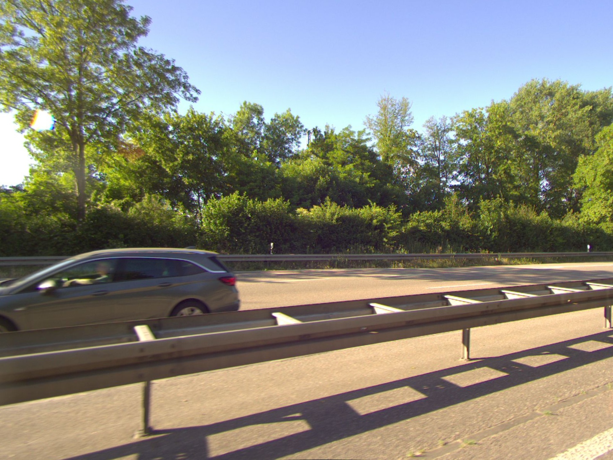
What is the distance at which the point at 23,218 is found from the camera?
17.2 m

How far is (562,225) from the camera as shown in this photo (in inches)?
1298

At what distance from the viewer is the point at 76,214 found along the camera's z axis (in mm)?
17513

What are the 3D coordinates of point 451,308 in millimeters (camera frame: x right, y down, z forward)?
(1752, 911, 4464)

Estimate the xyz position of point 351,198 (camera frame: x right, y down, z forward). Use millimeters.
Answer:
(4665, -3095, 38308)

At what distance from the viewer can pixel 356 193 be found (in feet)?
125

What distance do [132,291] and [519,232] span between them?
31154mm

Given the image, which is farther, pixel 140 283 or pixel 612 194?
pixel 612 194

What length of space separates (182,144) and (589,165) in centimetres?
4378

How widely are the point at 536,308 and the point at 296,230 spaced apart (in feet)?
57.3

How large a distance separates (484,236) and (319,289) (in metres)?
20.3

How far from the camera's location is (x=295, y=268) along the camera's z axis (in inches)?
307

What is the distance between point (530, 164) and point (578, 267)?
162ft

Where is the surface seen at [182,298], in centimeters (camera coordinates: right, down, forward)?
(-211, 112, 657)

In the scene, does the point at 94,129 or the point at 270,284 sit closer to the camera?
the point at 270,284

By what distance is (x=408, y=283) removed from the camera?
43.9 feet

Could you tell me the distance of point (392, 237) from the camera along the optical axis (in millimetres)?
24097

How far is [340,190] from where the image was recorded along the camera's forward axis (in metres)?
37.4

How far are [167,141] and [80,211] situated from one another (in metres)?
15.4

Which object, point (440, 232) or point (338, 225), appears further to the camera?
point (440, 232)

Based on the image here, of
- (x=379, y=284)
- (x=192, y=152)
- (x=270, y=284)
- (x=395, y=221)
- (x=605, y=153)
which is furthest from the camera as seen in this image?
(x=605, y=153)

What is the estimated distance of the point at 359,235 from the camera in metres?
23.1

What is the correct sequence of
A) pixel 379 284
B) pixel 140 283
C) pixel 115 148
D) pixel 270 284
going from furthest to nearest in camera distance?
pixel 115 148, pixel 379 284, pixel 270 284, pixel 140 283
